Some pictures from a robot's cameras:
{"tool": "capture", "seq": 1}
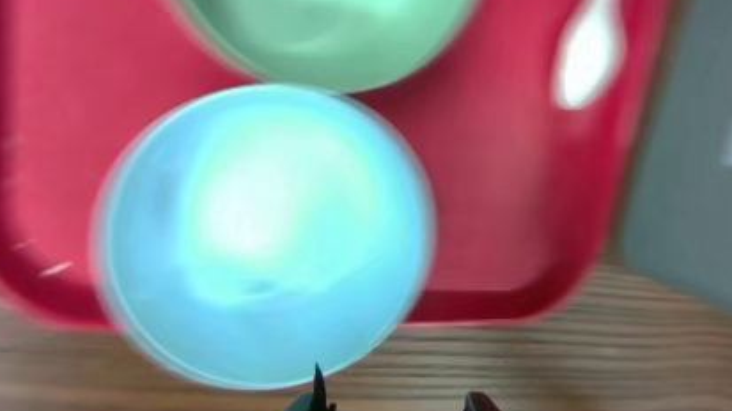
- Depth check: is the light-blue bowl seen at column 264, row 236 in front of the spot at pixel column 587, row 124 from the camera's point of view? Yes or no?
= Yes.
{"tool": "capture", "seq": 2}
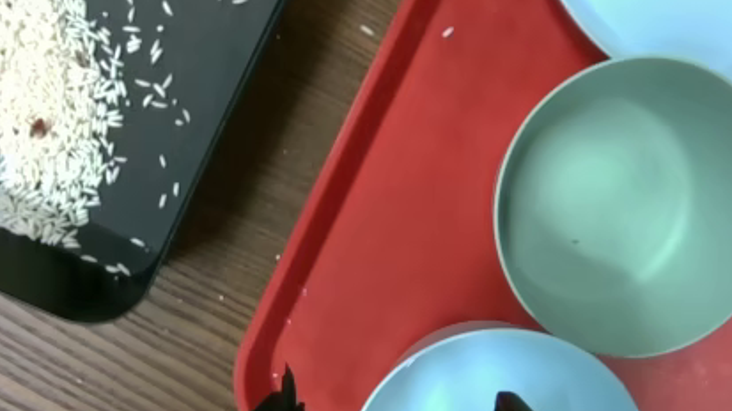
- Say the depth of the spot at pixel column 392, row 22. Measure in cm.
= 24.0
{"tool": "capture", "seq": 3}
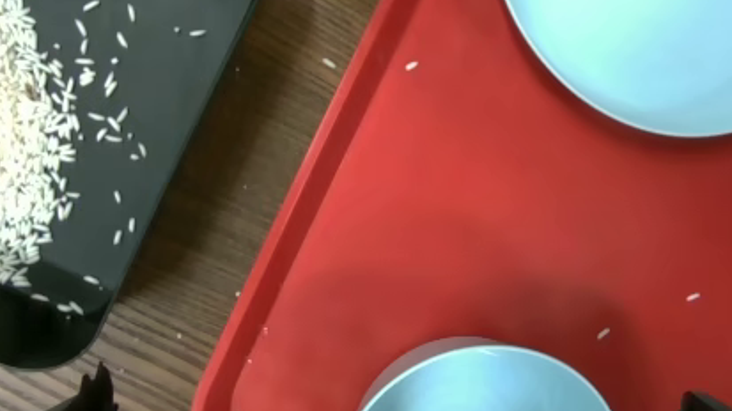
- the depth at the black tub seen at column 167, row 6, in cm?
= 24.0
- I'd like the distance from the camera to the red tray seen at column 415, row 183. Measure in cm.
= 25.5
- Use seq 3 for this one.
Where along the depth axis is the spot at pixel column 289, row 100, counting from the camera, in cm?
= 25.0
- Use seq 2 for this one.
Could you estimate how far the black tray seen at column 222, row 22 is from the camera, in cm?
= 24.8
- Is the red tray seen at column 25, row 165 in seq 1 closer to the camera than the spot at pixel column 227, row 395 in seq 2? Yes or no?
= Yes.
